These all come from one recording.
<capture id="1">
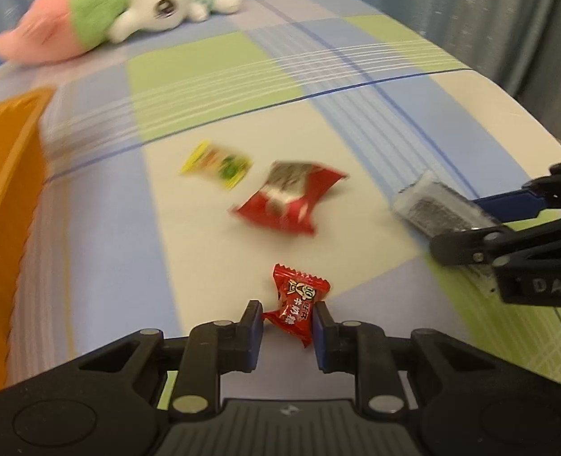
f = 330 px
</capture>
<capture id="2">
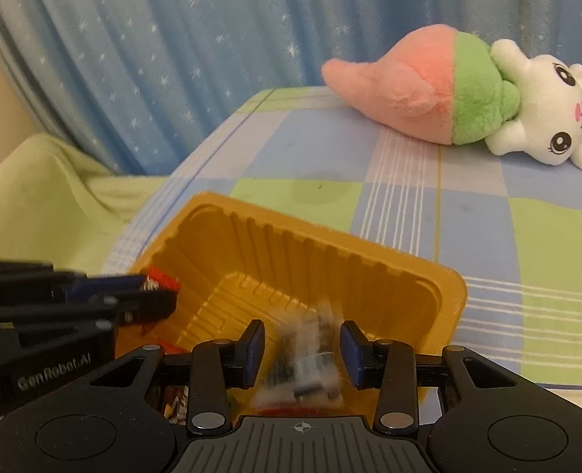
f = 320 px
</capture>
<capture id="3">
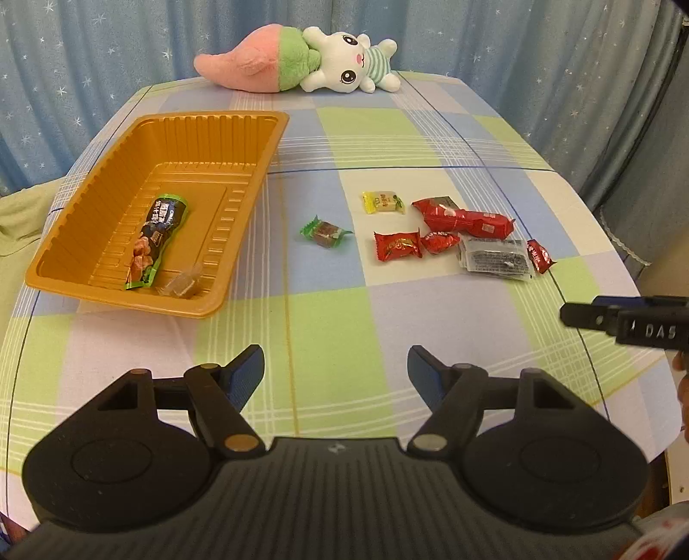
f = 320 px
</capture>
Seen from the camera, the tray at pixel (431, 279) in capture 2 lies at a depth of 15.8 cm.
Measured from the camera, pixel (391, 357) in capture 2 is 8.4 cm away.
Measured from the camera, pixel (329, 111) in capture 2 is 44.0 cm away.
